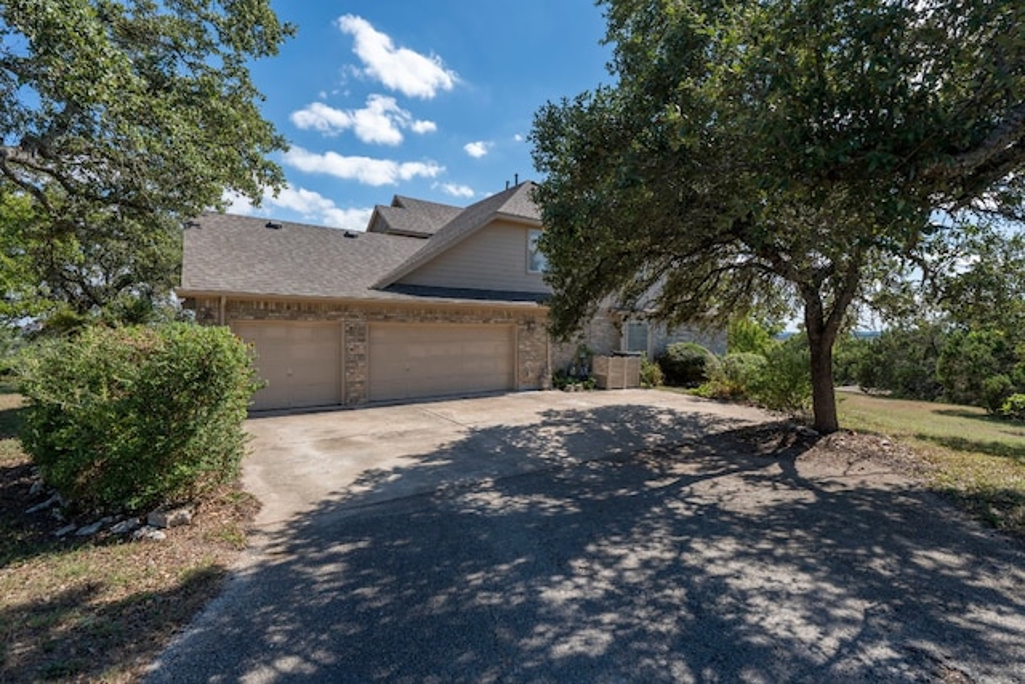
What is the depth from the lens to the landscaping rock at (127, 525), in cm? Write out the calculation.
Edges: (109, 532), (140, 521)
Physical span across the line of sight ≈ 32.7 cm
Span in pixels = √((140 - 109)² + (532 - 521)²) = 33 px
Focal length ≈ 480 px
Depth = focal length · physical span / span in pixels = 480 · 32.7 / 33 = 475.6 cm
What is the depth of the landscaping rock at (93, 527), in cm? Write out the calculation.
Edges: (75, 535), (111, 520)
Physical span across the line of sight ≈ 39.4 cm
Span in pixels = √((111 - 75)² + (535 - 520)²) = 39 px
Depth = focal length · physical span / span in pixels = 480 · 39.4 / 39 = 484.9 cm
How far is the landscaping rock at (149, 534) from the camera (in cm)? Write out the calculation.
Edges: (133, 532), (166, 535)
Physical span across the line of sight ≈ 32.6 cm
Span in pixels = √((166 - 133)² + (535 - 532)²) = 33 px
Depth = focal length · physical span / span in pixels = 480 · 32.6 / 33 = 474.2 cm
